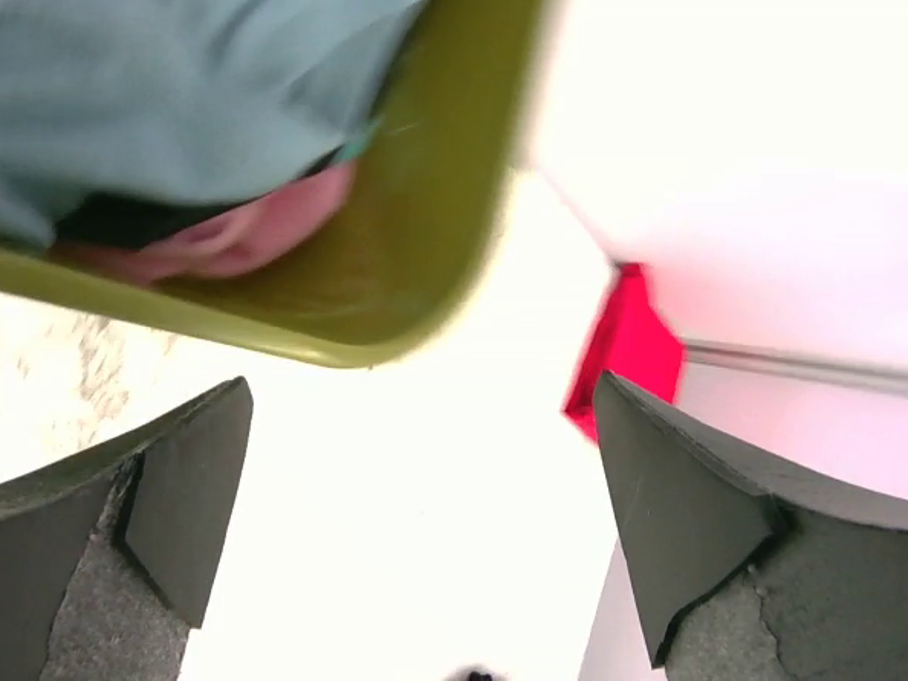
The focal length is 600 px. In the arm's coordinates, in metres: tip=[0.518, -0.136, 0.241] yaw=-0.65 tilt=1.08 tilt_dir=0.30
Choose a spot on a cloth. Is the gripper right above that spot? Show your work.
Cloth: pixel (176, 77)
Going straight down, the gripper lands at: (291, 368)
Gap right in the image ≈ -0.017 m
Gap up in the image ≈ 0.093 m
Image right, in the arm's axes = (cos(yaw), sin(yaw)) = (cos(-0.65), sin(-0.65)) = (0.796, -0.605)
Image up, in the arm's axes = (-sin(yaw), cos(yaw)) = (0.605, 0.796)
Move = gap right · image right + gap up · image up = -0.017 · (0.796, -0.605) + 0.093 · (0.605, 0.796) = (0.043, 0.084) m
New position = tip + move = (0.518, -0.136) + (0.043, 0.084) = (0.561, -0.052) m
Distance to move = √(0.043² + 0.084²) = 0.094 m
Lined up (within 0.02 m)? 0.094 ≥ 0.02, so no
